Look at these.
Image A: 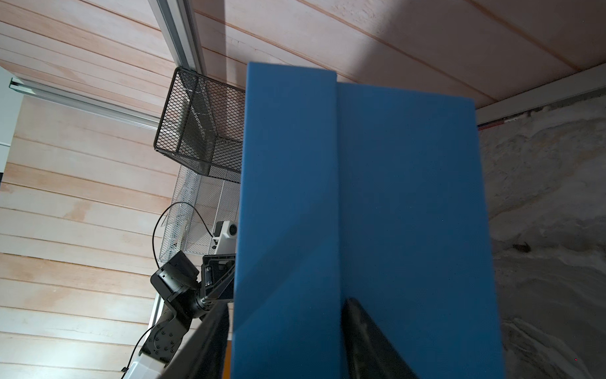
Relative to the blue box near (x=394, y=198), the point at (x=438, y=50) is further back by 14.9 centimetres.
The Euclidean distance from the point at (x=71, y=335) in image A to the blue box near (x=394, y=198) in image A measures 91.3 centimetres.
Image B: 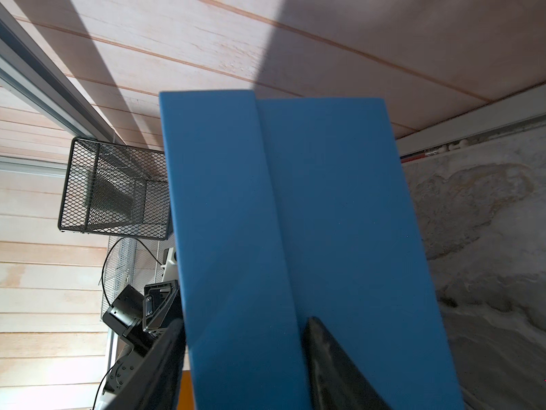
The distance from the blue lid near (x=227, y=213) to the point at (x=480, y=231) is 21.9 centimetres.
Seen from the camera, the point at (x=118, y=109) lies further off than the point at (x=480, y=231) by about 7.8 centimetres.
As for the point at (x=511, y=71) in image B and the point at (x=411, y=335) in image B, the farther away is the point at (x=511, y=71) in image B.
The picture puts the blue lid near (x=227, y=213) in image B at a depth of 8.8 centimetres.
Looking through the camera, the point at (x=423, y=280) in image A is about 9.8 centimetres away.
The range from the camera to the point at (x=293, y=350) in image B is 8.5 centimetres.
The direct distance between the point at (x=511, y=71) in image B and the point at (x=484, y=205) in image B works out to 9.5 centimetres.
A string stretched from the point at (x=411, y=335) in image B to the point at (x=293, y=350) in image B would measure 5.3 centimetres.
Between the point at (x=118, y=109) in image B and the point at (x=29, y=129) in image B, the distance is 22.8 centimetres.
